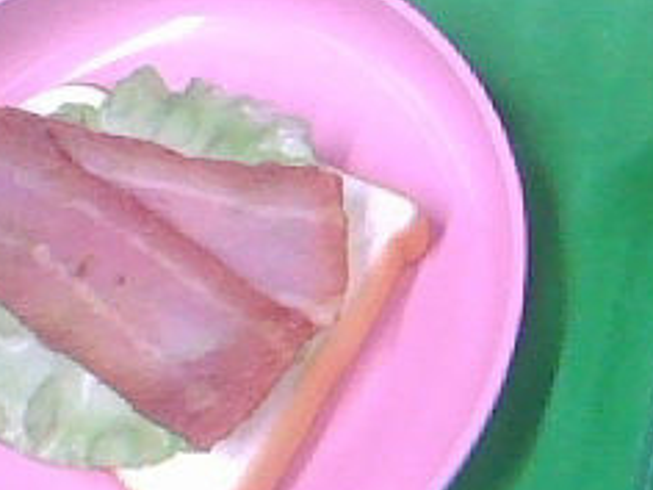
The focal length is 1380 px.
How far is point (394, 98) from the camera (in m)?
0.400
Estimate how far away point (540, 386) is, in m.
0.370
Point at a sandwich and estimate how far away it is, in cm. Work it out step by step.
Location: (145, 283)
Endpoints: (23, 452), (236, 99)
Apparent span = sqrt((236 - 23)^2 + (452 - 99)^2) = 412 px
Physical span: about 11.5 cm
Depth = focal length * physical span / apparent span = 1380 * 11.5 / 412 = 38.5 cm
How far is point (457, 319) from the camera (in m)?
0.372
